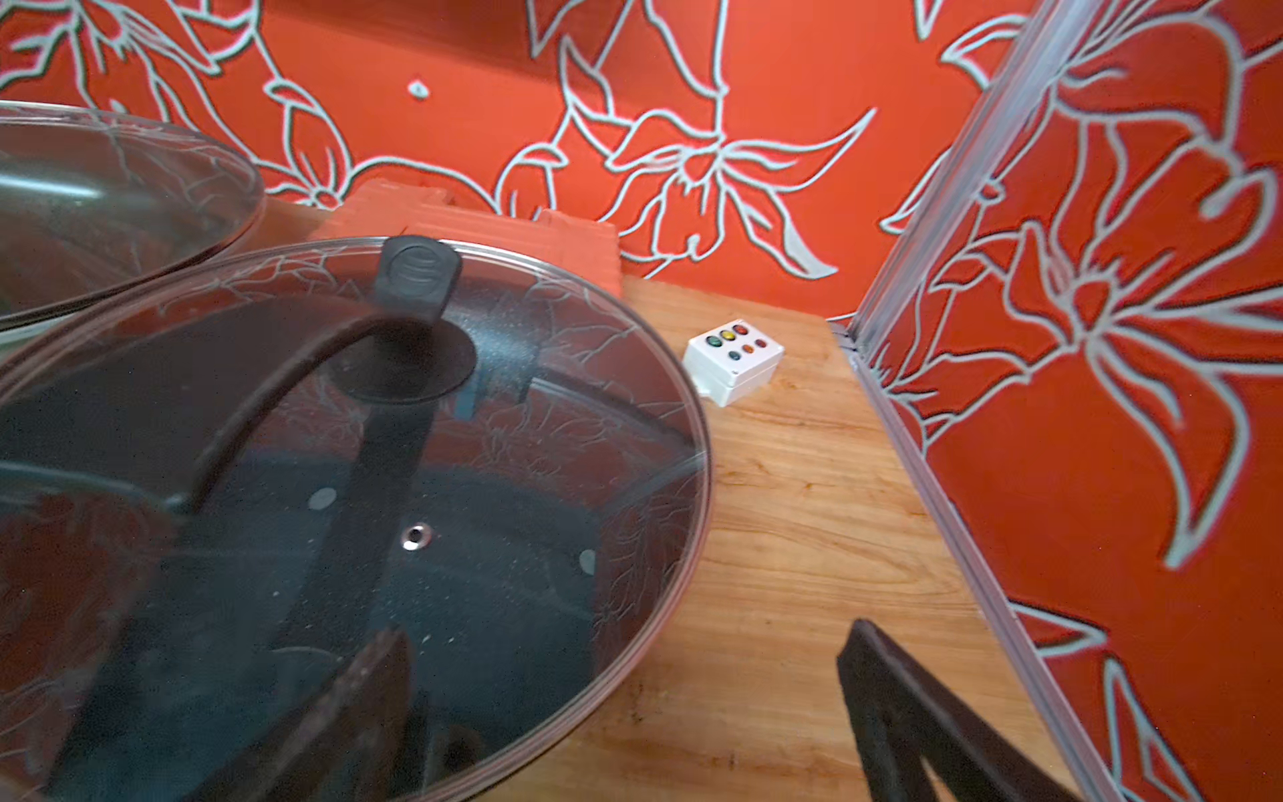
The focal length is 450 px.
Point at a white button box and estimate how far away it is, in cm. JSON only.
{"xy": [732, 357], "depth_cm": 40.5}
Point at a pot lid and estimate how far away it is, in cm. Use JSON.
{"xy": [127, 196], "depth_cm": 36.0}
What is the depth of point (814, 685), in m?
0.249
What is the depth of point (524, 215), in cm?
54.6
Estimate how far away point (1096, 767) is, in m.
0.292
